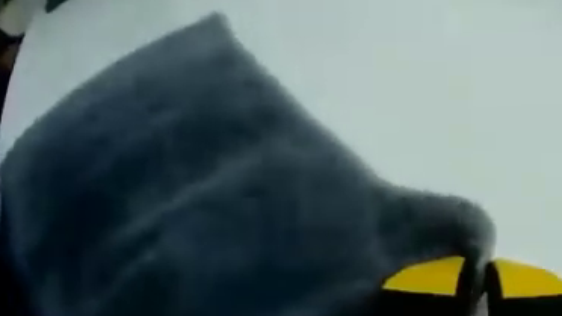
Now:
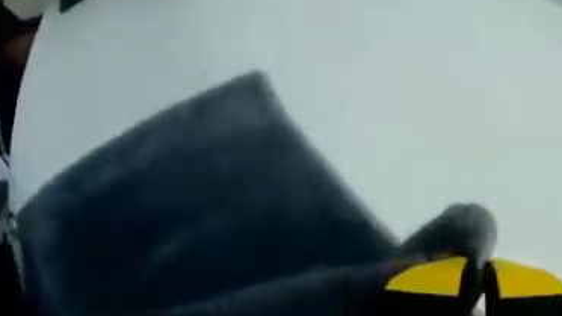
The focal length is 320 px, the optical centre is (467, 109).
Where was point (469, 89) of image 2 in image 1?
[427, 24]
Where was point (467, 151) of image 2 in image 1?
[423, 69]
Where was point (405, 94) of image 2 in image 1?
[364, 29]
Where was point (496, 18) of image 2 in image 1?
out of view
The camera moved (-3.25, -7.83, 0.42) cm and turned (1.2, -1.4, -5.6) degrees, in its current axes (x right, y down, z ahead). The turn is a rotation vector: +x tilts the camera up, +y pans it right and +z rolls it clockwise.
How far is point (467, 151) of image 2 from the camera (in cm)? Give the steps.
In image 1: (423, 69)
Lens distortion: small
Corrected for the turn = (423, 69) rotated by (-1.2, 1.4, 5.6) degrees = (435, 72)
Disparity in y = 72 - 151 = -79 px
Pixels from centre = 72 - 109 = -37 px
Depth = (focal length × move down - pixels from centre × move ahead) / disparity = (320 × (-7.83) - (-37) × 0.42) / (-79) = (-2505.6 - (-15.54)) / (-79) = -2490.06 / (-79) = 31.5 cm
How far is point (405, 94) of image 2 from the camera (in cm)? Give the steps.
In image 1: (364, 29)
Lens distortion: too large to triangulate
Depth ≈ 34.3 cm
